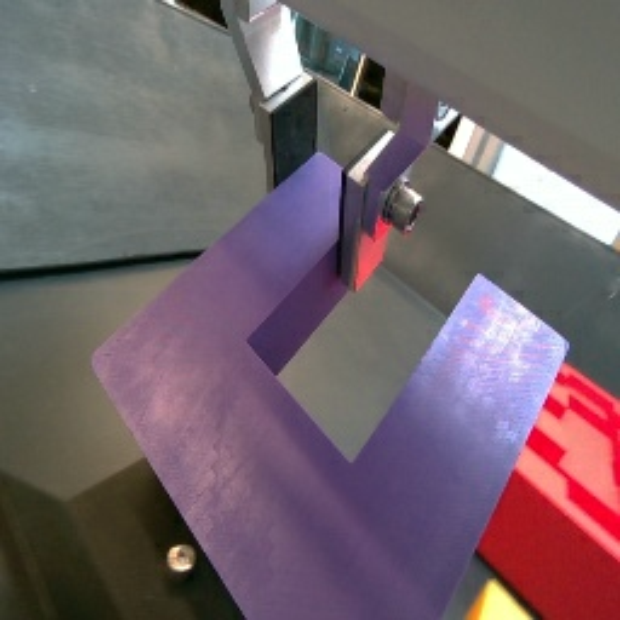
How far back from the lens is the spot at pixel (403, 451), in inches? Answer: About 5.5 inches
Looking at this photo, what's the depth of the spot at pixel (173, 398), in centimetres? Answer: About 15.0 centimetres
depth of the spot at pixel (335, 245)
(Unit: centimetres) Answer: About 19.0 centimetres
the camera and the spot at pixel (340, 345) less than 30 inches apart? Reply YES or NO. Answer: YES
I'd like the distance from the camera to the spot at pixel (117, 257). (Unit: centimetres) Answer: About 30.2 centimetres
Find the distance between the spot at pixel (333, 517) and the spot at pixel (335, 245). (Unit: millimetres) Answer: About 98 millimetres
